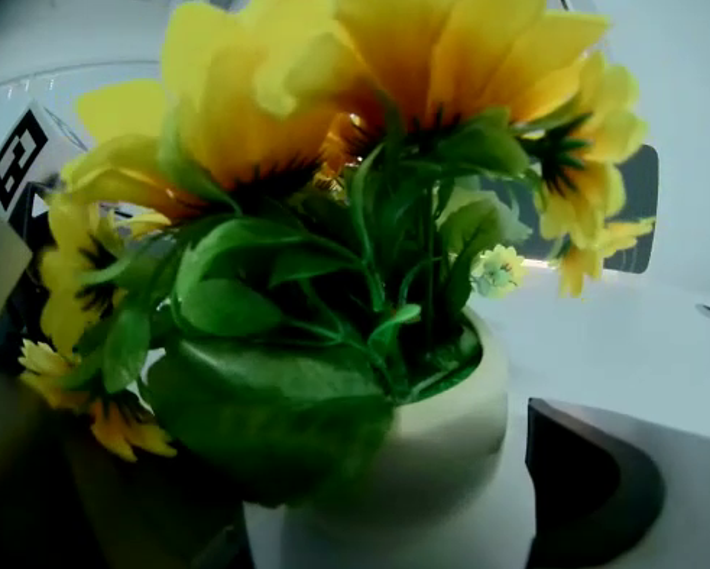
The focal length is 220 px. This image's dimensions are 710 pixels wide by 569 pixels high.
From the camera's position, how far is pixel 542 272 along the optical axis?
0.31m

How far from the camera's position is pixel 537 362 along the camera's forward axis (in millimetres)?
139

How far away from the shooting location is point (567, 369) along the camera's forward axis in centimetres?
12.0

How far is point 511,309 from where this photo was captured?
229 millimetres

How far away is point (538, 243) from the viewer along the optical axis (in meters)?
0.32

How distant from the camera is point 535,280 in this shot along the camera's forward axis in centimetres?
28.7
